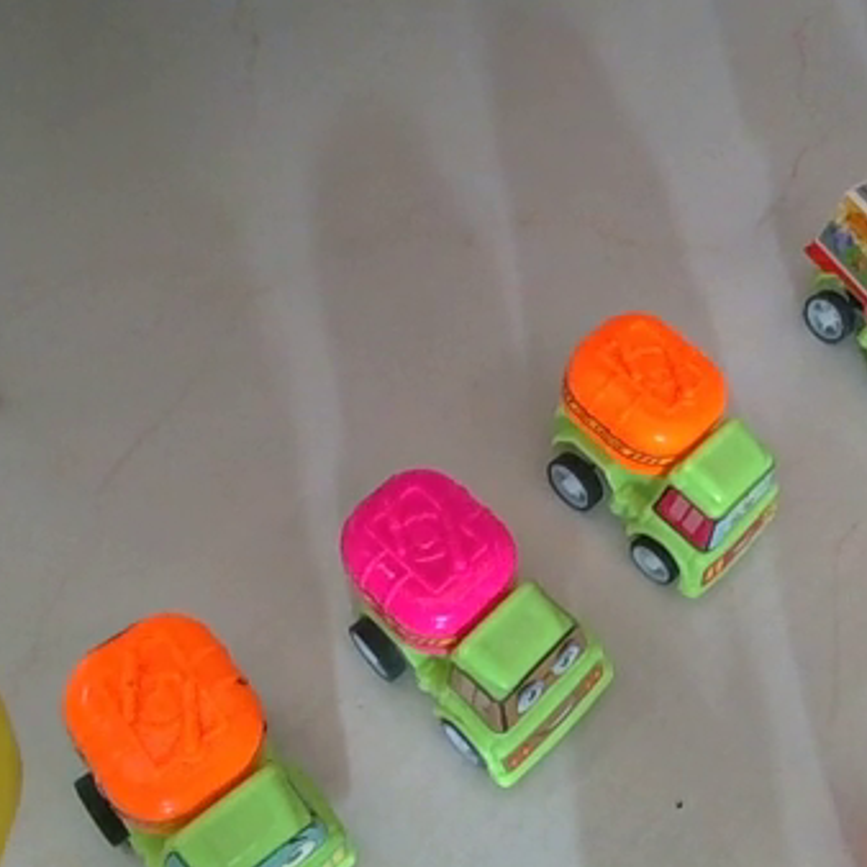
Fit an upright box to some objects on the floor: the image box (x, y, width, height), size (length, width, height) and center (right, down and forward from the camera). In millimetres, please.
1. green toy truck: [341, 469, 272, 318]; [50, 28, 34]; [5, 35, 184] mm
2. green toy truck: [546, 313, 234, 285]; [47, 28, 36]; [45, 6, 201] mm

